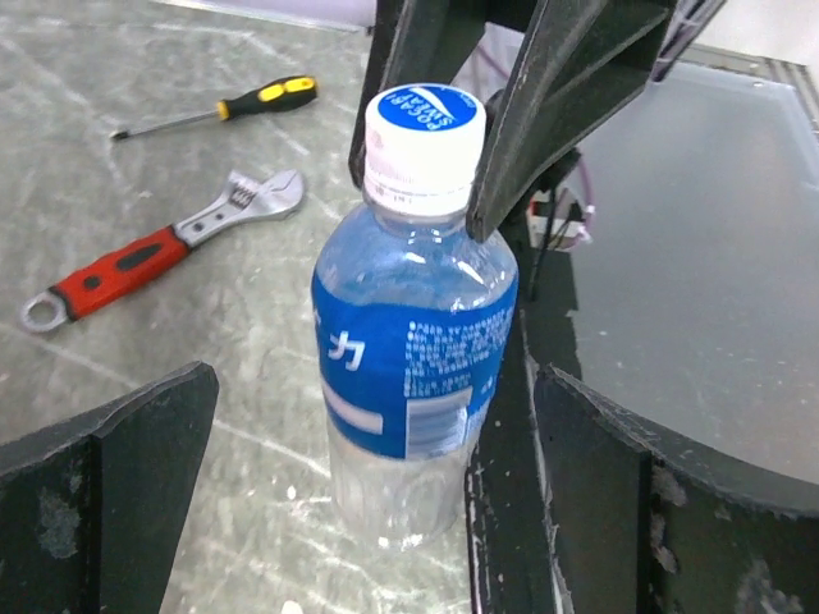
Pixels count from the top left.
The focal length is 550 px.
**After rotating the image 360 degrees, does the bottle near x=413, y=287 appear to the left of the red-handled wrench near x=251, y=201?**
No.

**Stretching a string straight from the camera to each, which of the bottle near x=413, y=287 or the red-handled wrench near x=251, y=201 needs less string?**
The bottle.

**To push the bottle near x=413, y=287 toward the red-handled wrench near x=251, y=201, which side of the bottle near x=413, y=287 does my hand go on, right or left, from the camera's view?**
Right.

